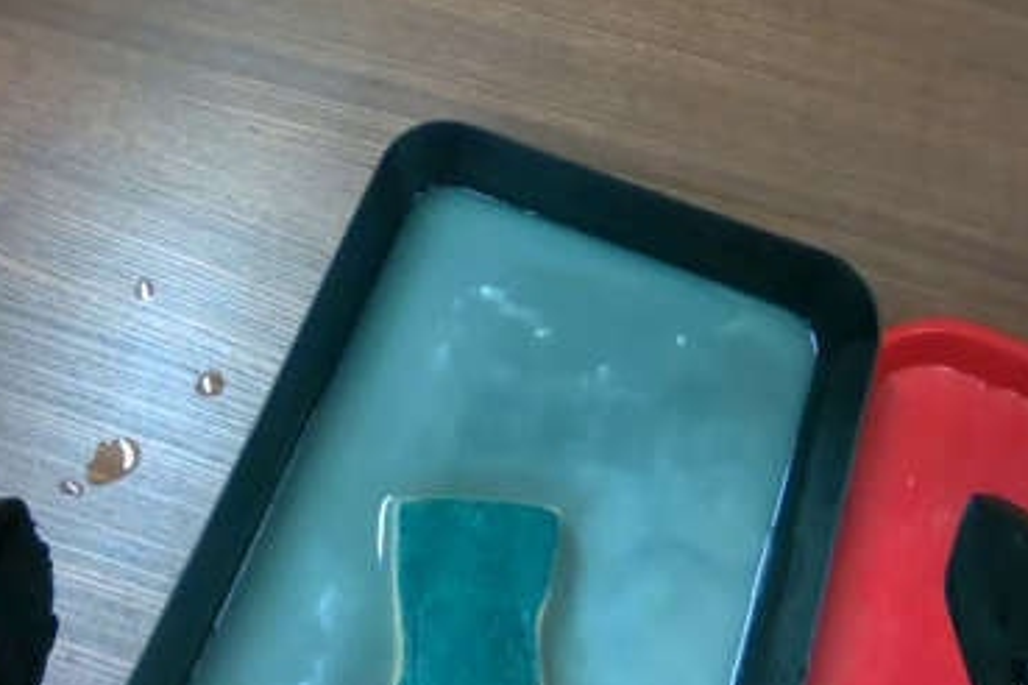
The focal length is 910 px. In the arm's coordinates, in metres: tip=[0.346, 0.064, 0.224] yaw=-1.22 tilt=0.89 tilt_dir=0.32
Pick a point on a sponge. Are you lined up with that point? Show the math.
Sponge: at (477, 547)
Going straight down, the gripper lands at: (473, 610)
Error right in the image ~ 0.001 m
Error up in the image ~ 0.019 m
Image right, in the arm's axes = (cos(yaw), sin(yaw)) = (cos(-1.22), sin(-1.22)) = (0.344, -0.939)
Image up, in the arm's axes = (-sin(yaw), cos(yaw)) = (0.939, 0.344)
Move = error right * image right + error up * image up = 0.001 * (0.344, -0.939) + 0.019 * (0.939, 0.344) = (0.018, 0.006) m
Target = tip + move = (0.346, 0.064) + (0.018, 0.006) = (0.364, 0.070) m
Distance to move = sqrt(0.018**2 + 0.006**2) = 0.019 m
Lined up (within 0.02 m)? 0.019 < 0.02, so yes
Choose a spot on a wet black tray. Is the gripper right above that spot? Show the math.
Wet black tray: at (447, 154)
Going straight down, the gripper lands at: (473, 610)
Error right in the image ~ -0.013 m
Error up in the image ~ 0.165 m
Image right, in the arm's axes = (cos(yaw), sin(yaw)) = (cos(-1.22), sin(-1.22)) = (0.344, -0.939)
Image up, in the arm's axes = (-sin(yaw), cos(yaw)) = (0.939, 0.344)
Move = error right * image right + error up * image up = -0.013 * (0.344, -0.939) + 0.165 * (0.939, 0.344) = (0.150, 0.069) m
Target = tip + move = (0.346, 0.064) + (0.150, 0.069) = (0.496, 0.133) m
Distance to move = sqrt(0.150**2 + 0.069**2) = 0.165 m
Lined up (within 0.02 m)? 0.165 >= 0.02, so no
